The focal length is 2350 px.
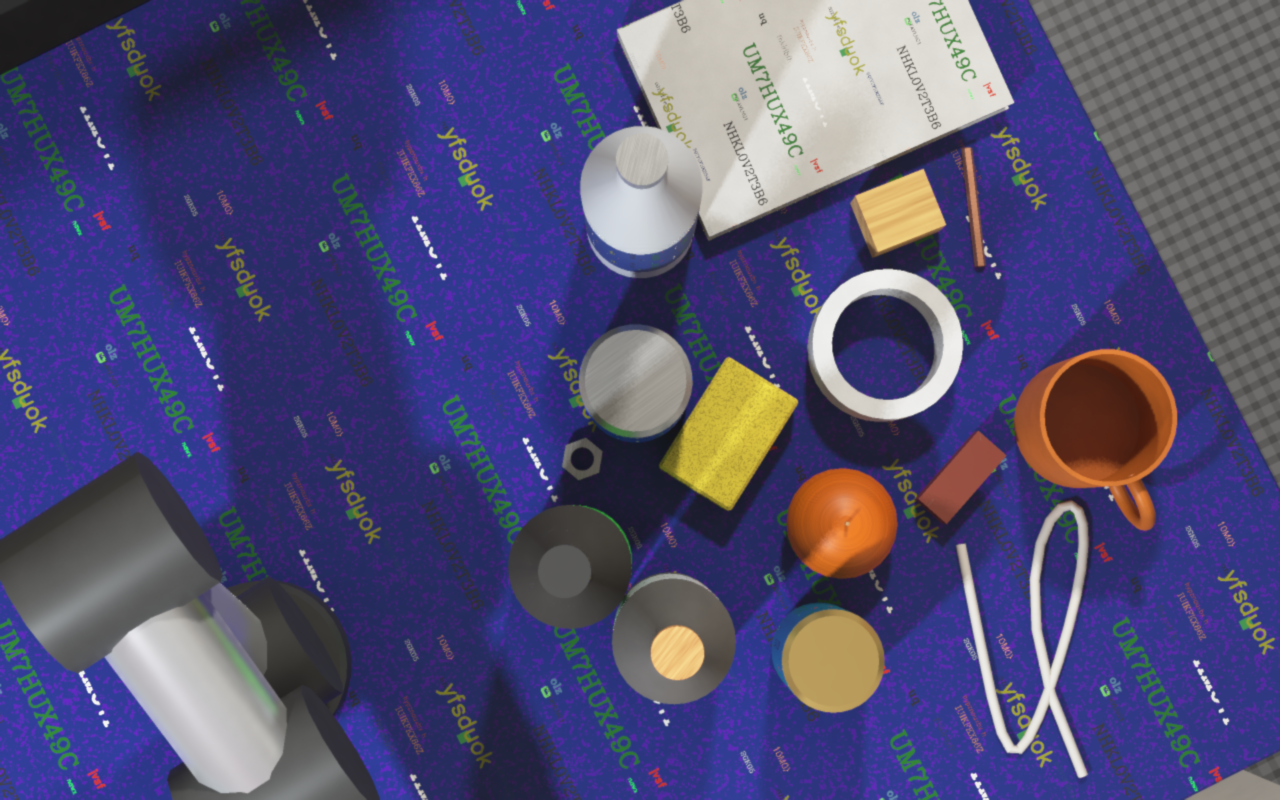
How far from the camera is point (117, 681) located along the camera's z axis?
5.323 feet

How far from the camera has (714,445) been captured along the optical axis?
1.594 metres

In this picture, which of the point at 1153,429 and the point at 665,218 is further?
the point at 1153,429

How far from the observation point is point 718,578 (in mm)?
1627

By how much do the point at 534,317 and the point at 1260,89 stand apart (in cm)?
103.5

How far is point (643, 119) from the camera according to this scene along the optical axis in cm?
164.2

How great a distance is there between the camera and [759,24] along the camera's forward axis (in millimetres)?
1621

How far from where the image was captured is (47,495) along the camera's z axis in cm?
162.9

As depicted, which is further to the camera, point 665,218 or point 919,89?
point 919,89

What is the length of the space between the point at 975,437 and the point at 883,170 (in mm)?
198

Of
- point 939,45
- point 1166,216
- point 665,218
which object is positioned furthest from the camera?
point 1166,216

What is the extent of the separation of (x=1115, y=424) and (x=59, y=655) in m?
0.737

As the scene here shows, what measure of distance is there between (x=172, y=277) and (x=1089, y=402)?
64.4 centimetres

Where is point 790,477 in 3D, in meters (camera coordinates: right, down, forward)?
(0.105, 0.054, 1.631)

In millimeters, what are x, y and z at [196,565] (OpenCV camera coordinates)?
(-250, 93, 1321)

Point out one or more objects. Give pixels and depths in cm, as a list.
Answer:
- bottle [672,639]: 132.5 cm

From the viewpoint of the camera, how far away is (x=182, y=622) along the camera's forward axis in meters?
1.348

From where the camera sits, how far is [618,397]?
1.523 m
